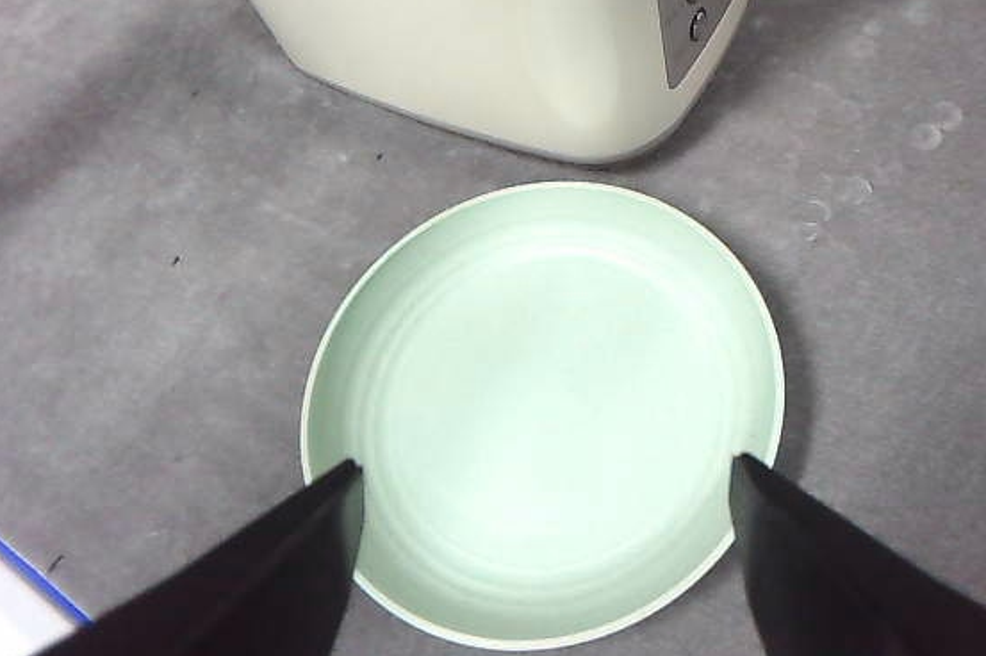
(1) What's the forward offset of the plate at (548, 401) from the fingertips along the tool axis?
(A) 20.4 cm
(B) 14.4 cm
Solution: (A) 20.4 cm
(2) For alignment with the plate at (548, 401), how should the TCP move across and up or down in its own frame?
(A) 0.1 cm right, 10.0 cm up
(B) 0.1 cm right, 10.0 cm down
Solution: (B) 0.1 cm right, 10.0 cm down
